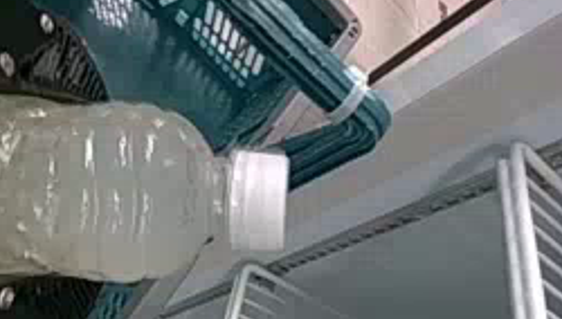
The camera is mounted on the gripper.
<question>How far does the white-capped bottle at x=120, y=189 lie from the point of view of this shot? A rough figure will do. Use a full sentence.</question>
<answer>From the lens, the white-capped bottle at x=120, y=189 is about 14 cm away.</answer>
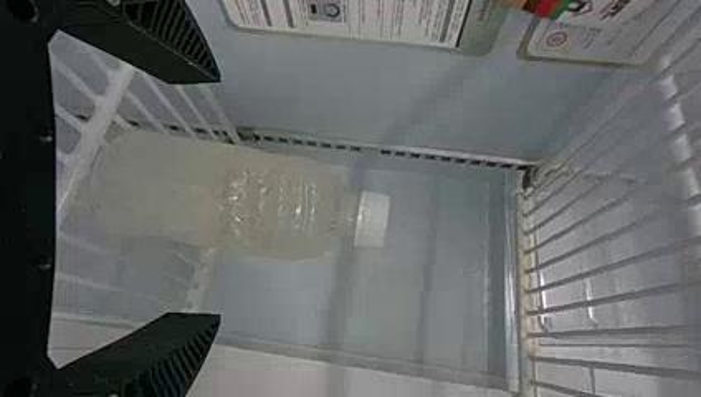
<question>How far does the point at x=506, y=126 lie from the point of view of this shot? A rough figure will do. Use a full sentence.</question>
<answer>From the lens, the point at x=506, y=126 is about 28 cm away.</answer>
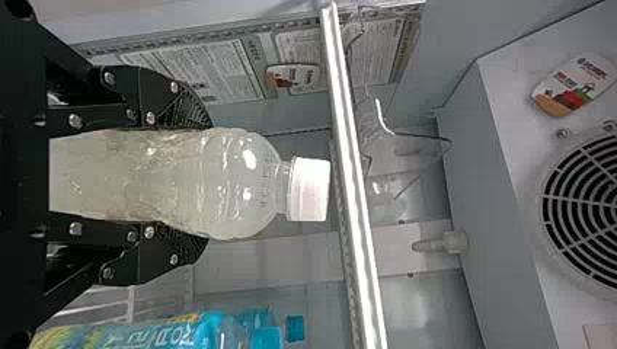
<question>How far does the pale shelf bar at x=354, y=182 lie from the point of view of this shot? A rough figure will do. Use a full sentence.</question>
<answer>From the lens, the pale shelf bar at x=354, y=182 is about 24 cm away.</answer>
